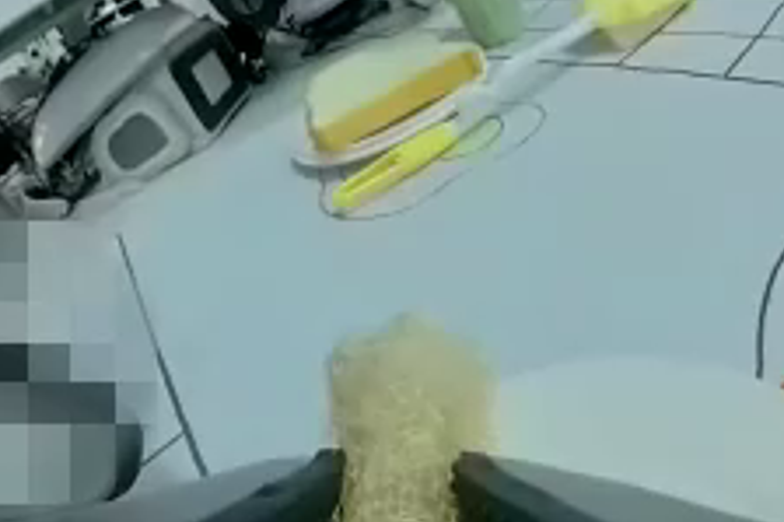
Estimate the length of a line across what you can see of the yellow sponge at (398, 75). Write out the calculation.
True span ≈ 10.8 cm
Edges: (310, 119), (463, 43)
Apparent span = √((463 − 310)² + (119 − 43)²) = 171 px
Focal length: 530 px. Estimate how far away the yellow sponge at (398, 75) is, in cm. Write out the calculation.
Depth = focal length × true span ÷ apparent span = 530 × 10.8 ÷ 171 = 33.5 cm
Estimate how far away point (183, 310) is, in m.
0.283
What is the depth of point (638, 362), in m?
0.139
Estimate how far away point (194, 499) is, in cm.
7.9
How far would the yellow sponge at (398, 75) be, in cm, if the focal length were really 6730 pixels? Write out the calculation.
Depth = focal length × true span ÷ apparent span = 6730 × 10.8 ÷ 171 = 425.1 cm
